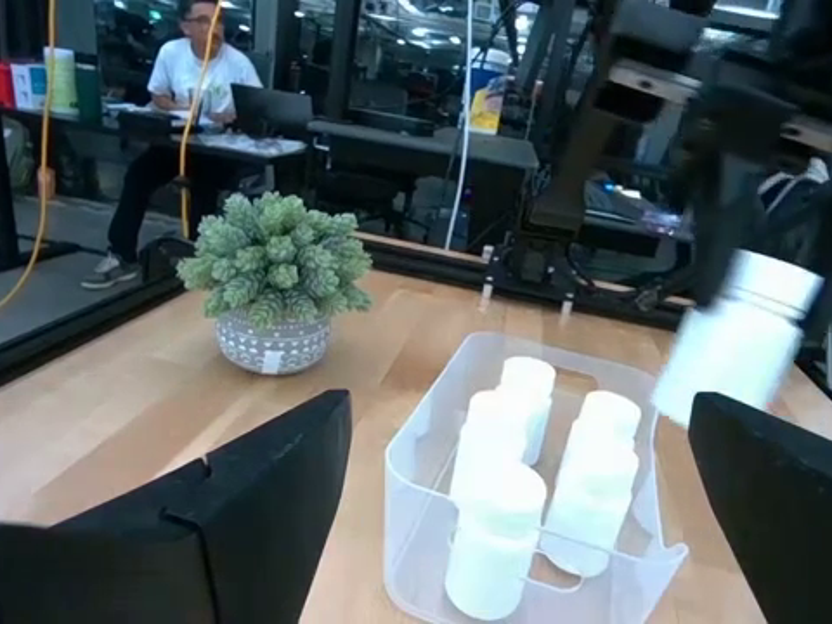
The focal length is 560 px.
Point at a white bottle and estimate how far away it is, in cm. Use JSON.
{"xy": [494, 539], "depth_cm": 25.0}
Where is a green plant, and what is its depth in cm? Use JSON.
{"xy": [279, 262], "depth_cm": 41.3}
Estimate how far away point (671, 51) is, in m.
0.21
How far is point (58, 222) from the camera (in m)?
3.46
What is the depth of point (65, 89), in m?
1.94
